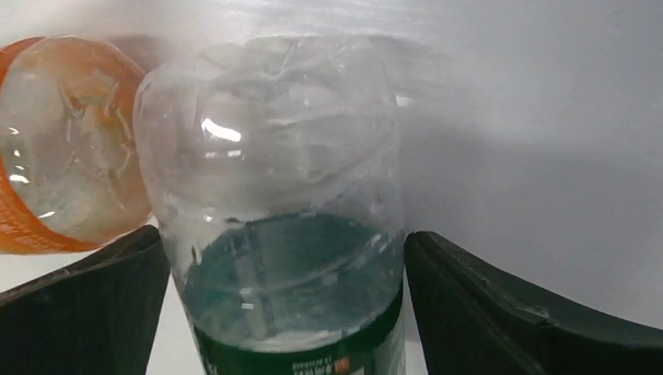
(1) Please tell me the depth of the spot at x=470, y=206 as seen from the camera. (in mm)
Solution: The spot at x=470, y=206 sits about 149 millimetres away.
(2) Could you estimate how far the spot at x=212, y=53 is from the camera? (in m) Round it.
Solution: The camera is 0.15 metres from the spot at x=212, y=53.
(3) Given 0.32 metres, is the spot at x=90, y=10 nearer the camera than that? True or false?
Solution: True.
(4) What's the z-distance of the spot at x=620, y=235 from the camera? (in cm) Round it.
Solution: It's 14 centimetres away.
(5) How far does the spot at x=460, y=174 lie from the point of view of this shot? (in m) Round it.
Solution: Somewhere near 0.15 metres.
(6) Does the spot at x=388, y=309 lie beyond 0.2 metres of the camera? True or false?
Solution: False.
